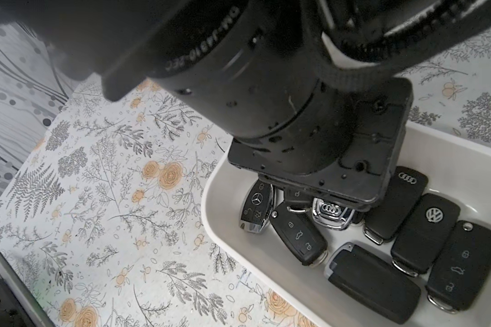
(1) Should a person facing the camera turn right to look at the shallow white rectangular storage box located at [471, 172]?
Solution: no
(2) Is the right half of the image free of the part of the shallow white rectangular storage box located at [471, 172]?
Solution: no
